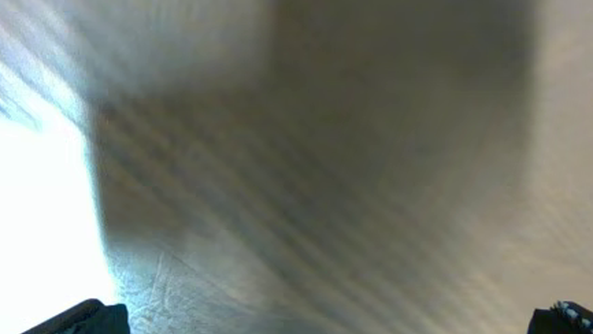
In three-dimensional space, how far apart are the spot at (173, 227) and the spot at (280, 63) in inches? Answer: That's roughly 2.5 inches.
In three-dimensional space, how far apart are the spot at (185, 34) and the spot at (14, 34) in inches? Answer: That's roughly 1.8 inches.
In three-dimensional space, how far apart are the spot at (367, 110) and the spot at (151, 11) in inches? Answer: That's roughly 2.9 inches.
